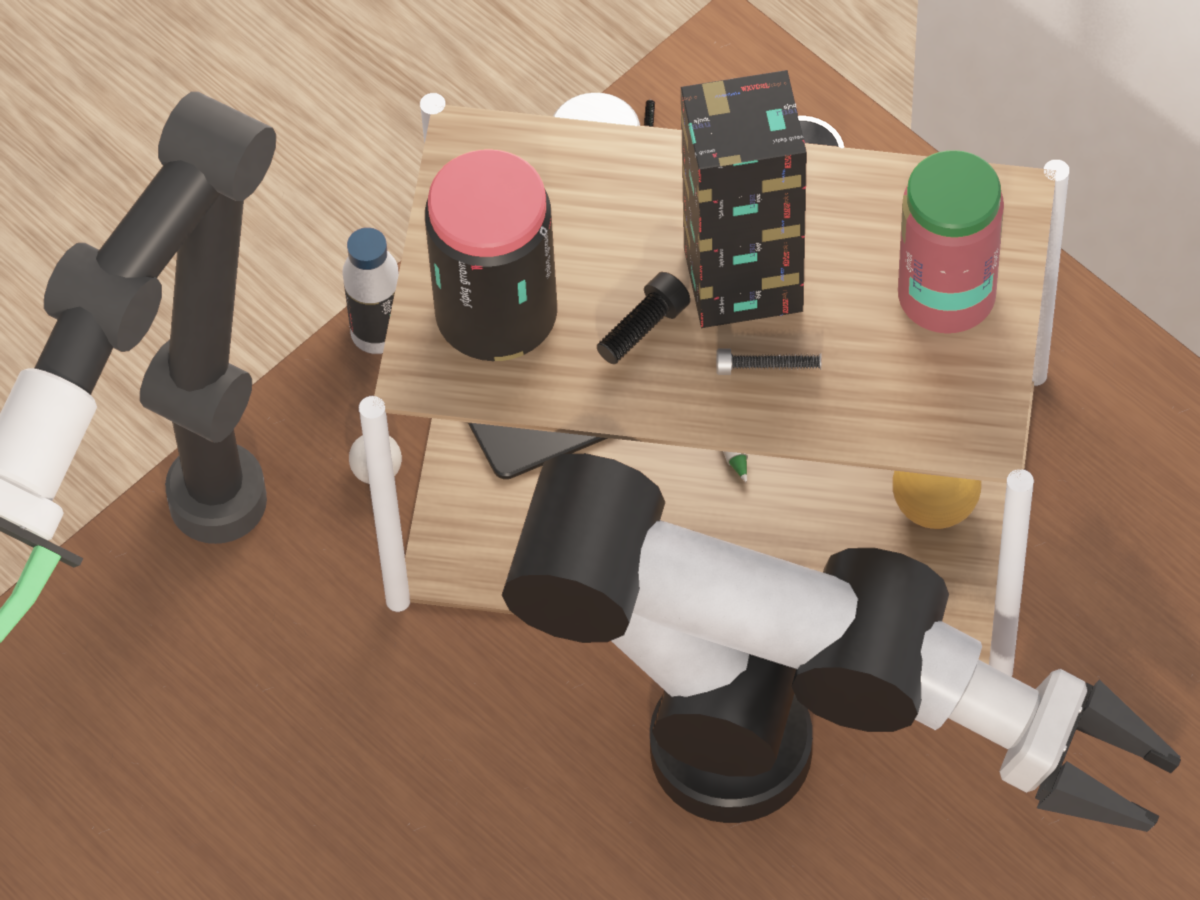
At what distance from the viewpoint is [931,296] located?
3213 mm

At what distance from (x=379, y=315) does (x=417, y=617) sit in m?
0.241

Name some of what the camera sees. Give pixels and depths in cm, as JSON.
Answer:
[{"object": "bottle", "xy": [369, 288], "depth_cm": 351.5}, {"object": "box", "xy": [743, 198], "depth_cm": 312.9}]

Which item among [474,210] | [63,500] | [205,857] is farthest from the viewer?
[63,500]

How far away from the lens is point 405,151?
14.627 feet

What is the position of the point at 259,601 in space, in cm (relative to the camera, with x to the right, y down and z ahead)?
(-25.5, 11.4, 348.6)

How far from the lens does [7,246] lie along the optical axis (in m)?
4.415

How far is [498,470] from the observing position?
3521 mm

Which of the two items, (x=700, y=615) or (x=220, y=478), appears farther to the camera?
(x=220, y=478)

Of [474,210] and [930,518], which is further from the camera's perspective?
[930,518]

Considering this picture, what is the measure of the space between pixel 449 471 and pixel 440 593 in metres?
0.105

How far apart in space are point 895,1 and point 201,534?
129.1cm

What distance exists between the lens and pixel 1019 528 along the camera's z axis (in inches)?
127.35

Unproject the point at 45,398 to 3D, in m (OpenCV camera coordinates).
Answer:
(-0.380, -0.035, 3.187)

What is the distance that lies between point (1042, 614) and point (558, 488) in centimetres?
46.5

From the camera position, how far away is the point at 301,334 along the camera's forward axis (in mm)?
4357

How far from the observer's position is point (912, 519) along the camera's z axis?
346.8cm

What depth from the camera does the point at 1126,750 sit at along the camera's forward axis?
3.306 m
